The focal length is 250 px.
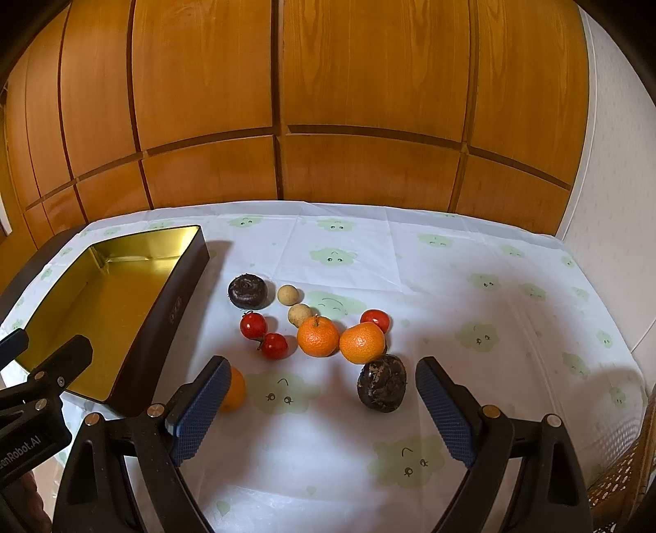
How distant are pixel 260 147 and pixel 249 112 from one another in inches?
3.25

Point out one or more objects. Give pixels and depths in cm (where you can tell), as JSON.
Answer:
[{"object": "empty gold tin tray", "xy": [189, 282], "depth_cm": 28.5}, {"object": "white tablecloth", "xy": [451, 287], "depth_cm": 32.3}, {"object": "small orange fruit", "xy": [233, 389]}]

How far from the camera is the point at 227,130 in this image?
431 millimetres

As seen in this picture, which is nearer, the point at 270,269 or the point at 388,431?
the point at 388,431

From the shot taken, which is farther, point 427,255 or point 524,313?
point 427,255

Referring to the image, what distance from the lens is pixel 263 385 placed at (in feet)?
0.700

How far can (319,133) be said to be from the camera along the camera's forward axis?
44.0 cm

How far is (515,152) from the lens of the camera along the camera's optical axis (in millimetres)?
385

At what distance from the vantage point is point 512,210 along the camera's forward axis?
476 millimetres

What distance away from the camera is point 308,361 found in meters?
0.237

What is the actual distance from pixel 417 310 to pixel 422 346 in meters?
0.053

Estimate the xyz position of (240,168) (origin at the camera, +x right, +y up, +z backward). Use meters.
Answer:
(-0.181, 0.259, -0.491)

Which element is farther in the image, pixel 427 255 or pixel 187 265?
pixel 427 255

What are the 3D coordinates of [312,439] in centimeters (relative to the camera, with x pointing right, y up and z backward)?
(-0.8, -12.4, -17.7)

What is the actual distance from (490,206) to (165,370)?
2.240ft

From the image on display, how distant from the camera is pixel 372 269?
0.348 metres

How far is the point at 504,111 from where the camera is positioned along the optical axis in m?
0.331

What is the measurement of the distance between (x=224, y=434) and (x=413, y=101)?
0.578 m
